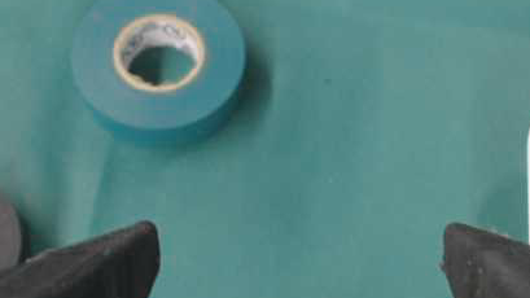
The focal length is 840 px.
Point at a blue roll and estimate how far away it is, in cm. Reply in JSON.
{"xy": [156, 14], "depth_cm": 34.1}
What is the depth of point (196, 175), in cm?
33.3
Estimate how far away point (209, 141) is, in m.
0.34
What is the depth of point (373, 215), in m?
0.33
